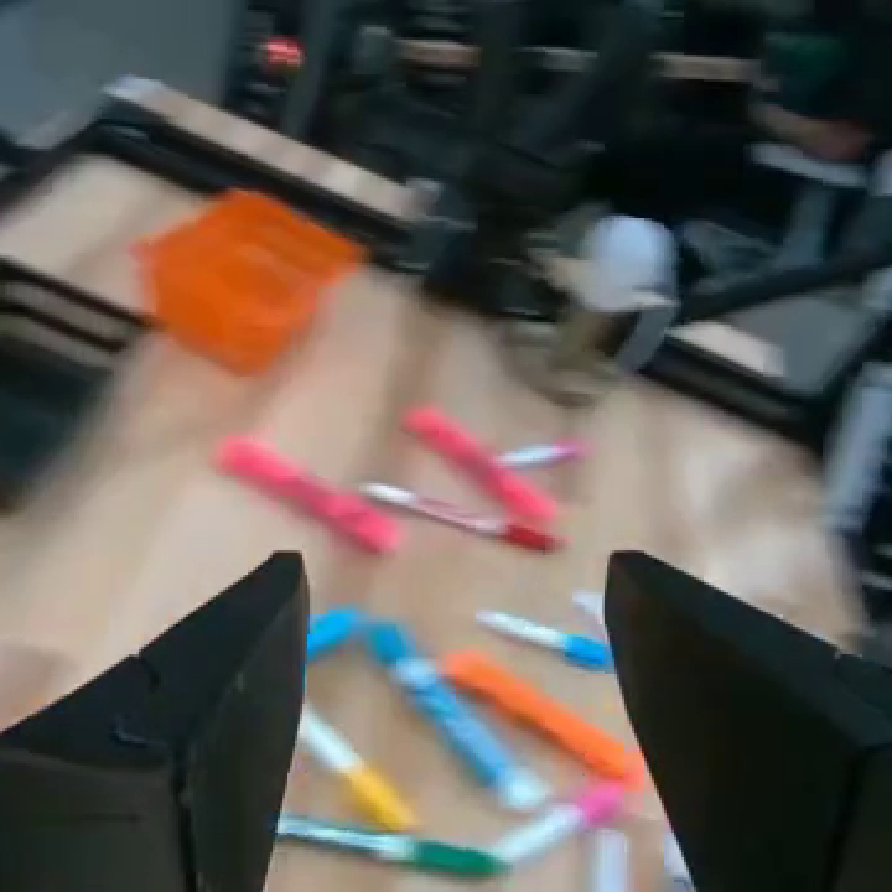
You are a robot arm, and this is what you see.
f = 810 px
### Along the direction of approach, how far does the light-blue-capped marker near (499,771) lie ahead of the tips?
22.8 cm

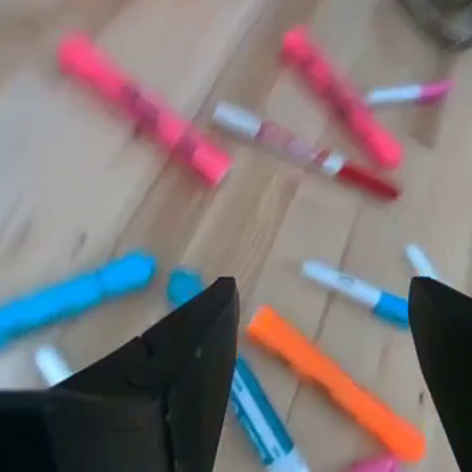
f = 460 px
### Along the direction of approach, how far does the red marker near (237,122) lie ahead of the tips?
19.9 cm

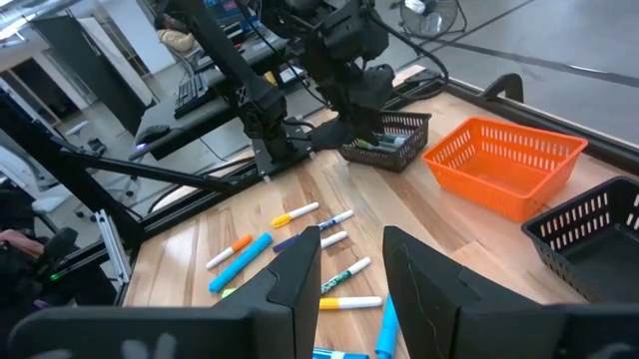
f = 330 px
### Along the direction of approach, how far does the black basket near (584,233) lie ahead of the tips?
19.0 cm

